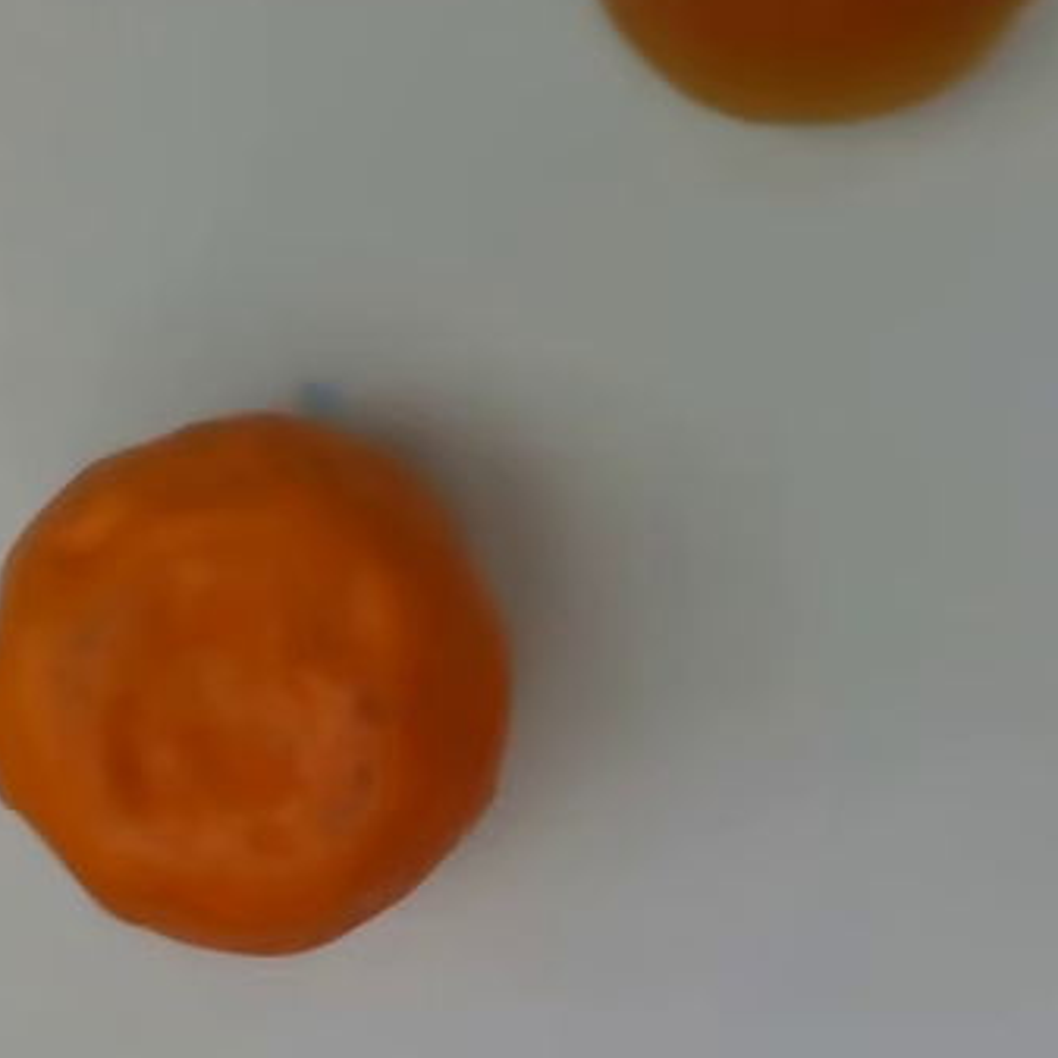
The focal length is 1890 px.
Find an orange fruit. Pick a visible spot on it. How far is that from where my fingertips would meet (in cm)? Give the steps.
Where the fingertips would meet: at (541, 856), depth ≈ 12.0 cm
Orange fruit: at (246, 685), depth ≈ 24.9 cm
Forward = object depth - fingertip depth = 24.9 - 12.0 = 12.9 cm
Right of the fingertips ≈ -3.4 cm
Down from the fingertips ≈ 1.1 cm
Distance = √(forward² + right² + down²) = √(12.9² + (-3.4)² + 1.1²) = 13.4 cm
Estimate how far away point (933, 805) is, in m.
0.296
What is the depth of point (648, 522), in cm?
30.2
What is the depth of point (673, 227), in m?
0.305
